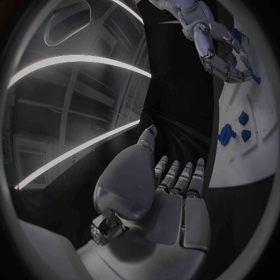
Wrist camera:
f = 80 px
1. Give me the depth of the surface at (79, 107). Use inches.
65.6
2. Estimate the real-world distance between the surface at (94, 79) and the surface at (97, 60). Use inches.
38.4
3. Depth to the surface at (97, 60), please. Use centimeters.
97.8
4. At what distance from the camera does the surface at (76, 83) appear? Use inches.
51.1
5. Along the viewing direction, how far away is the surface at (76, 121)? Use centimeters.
180.7
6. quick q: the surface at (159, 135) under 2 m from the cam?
yes
